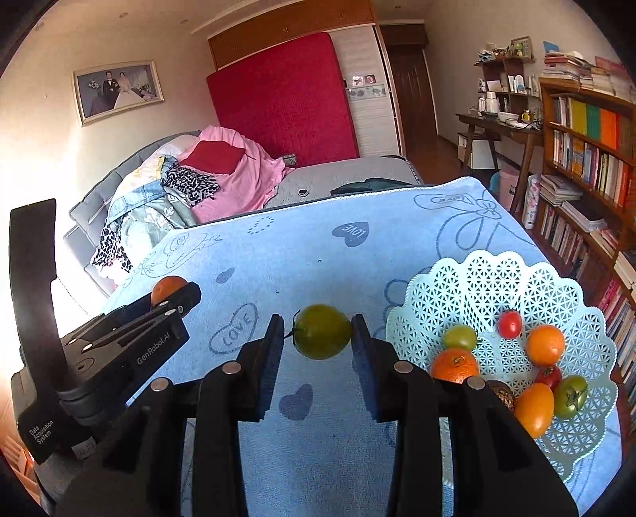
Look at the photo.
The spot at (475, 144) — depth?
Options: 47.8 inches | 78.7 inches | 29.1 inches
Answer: 78.7 inches
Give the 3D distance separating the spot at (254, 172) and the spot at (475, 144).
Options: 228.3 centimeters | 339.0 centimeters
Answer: 228.3 centimeters
